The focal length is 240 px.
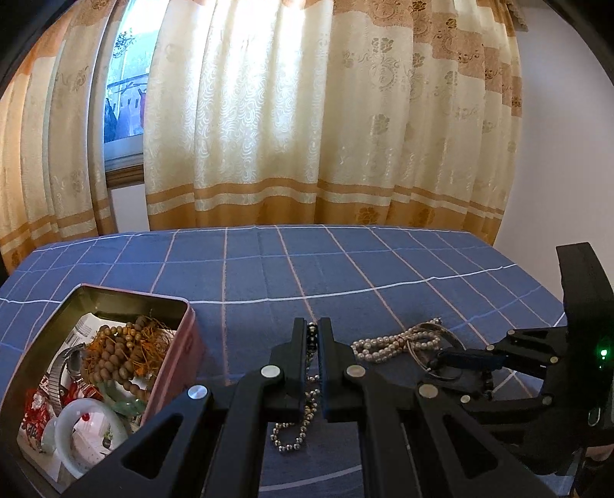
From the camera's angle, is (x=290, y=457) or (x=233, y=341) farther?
(x=233, y=341)

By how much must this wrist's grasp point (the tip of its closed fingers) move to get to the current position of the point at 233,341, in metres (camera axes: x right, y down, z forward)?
(-0.067, 0.034, 0.066)

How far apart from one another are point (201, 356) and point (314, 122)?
67.7 centimetres

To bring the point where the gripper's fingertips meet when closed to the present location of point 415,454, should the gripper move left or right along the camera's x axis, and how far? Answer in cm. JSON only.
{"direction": "right", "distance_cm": 3.3}

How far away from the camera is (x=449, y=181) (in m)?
0.950

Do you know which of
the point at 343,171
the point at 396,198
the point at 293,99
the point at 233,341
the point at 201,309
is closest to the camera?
the point at 233,341

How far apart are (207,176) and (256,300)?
1.633ft

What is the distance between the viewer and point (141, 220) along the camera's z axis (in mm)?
680

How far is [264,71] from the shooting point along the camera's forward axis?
50.0 centimetres

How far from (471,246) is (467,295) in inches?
9.87

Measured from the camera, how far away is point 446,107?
0.734 meters

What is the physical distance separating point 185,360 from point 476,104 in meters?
1.363

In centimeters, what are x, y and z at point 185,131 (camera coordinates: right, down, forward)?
(-37.4, -40.0, 55.8)

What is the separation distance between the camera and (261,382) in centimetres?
7.1

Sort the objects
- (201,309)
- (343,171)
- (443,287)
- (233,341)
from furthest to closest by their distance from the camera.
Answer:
(343,171)
(443,287)
(201,309)
(233,341)

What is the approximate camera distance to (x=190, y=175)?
0.646m

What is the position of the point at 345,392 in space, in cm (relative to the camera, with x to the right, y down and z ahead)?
(1.2, 4.3, 7.1)

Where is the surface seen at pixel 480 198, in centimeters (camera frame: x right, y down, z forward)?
(92.5, -35.9, 99.7)

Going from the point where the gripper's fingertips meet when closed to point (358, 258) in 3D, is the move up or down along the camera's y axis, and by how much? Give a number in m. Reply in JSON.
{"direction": "up", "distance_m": 0.043}

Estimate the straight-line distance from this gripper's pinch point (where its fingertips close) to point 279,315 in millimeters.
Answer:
109

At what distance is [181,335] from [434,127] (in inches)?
44.24

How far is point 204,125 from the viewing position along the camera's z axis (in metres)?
0.505

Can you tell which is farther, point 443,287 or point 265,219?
point 265,219

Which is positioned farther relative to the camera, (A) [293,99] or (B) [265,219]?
(B) [265,219]

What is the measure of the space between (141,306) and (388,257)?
346 millimetres

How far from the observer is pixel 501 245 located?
1248 mm

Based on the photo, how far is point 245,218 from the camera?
0.710m
